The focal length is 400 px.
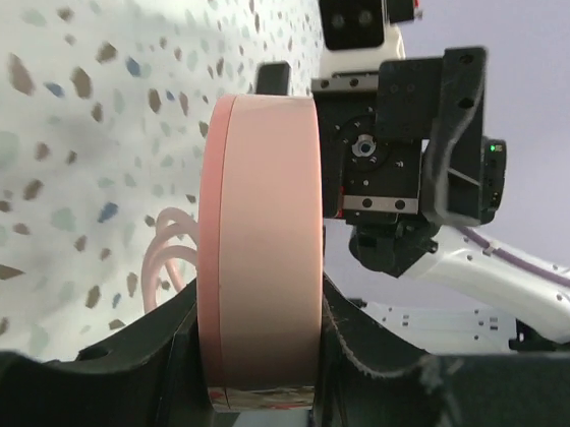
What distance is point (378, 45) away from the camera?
0.831ft

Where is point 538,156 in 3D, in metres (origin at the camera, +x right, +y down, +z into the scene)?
(0.450, -0.102, 0.692)

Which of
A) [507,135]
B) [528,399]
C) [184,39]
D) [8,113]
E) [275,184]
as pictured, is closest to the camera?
[528,399]

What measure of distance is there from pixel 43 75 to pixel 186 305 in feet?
0.64

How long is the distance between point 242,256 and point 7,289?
0.19 meters

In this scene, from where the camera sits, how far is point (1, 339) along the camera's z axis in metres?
0.22

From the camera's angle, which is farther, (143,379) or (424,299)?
(424,299)

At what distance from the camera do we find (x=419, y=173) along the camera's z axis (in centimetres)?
23.9

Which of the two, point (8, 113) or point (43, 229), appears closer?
point (8, 113)

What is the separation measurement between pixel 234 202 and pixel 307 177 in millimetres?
19

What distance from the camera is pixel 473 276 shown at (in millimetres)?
367

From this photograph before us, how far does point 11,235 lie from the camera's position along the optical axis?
0.22m

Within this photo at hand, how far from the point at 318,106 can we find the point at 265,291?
7.64 inches

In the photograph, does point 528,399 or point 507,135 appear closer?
point 528,399

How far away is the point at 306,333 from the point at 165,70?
28.6 centimetres

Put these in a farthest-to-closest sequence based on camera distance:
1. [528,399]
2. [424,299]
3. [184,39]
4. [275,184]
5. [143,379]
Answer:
[424,299] → [184,39] → [275,184] → [143,379] → [528,399]

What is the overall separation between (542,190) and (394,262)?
514 millimetres

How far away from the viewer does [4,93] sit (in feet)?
0.67

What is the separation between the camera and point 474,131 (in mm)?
209

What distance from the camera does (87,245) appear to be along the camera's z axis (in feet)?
0.88

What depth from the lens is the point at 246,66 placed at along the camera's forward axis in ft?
1.49

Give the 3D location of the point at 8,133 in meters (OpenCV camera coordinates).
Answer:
(-0.147, -0.043, 0.209)

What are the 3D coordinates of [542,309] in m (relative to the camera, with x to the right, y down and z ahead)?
(0.243, 0.091, 0.371)
